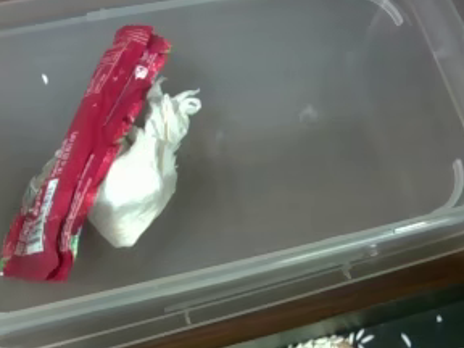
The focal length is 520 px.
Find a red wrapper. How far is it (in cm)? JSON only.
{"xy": [39, 252], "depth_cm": 21.0}
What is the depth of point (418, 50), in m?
0.311
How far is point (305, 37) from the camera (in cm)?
30.4
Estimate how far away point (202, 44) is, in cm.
29.3
